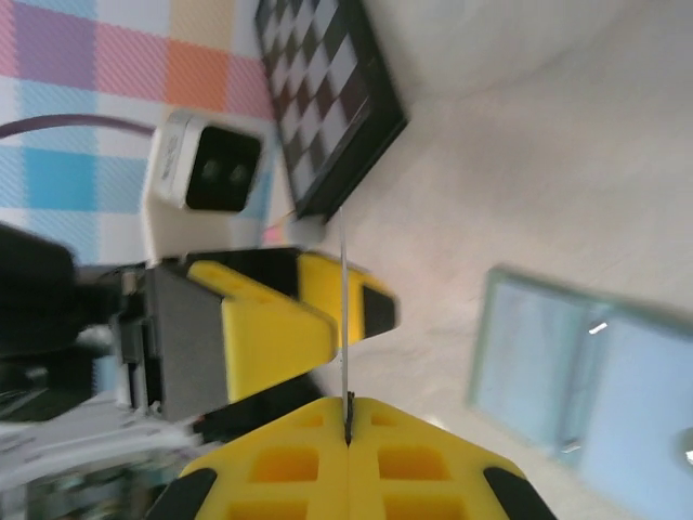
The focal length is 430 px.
farther from camera: point (419, 288) or point (116, 150)? Tell me briefly.
Answer: Farther: point (116, 150)
Point (55, 189) to point (262, 480), how far? Tell me briefly.
Answer: Somewhere around 678 mm.
does point (262, 480) sit further than 140 mm away from the lens
Answer: no
Let me check the distance from point (419, 288) to point (322, 185). Tell me briefly.
Answer: Around 157 mm, point to point.
Looking at this photo, what's the depth of point (322, 185)? Answer in a sentence.
Answer: It's 448 mm away.
Is point (55, 189) nearer the camera than point (605, 52), or is it the reverse? Tell me briefly.
Answer: Point (605, 52).
Tell me the distance between the camera and point (355, 23). Tell me briefly.
Answer: Close to 408 mm.
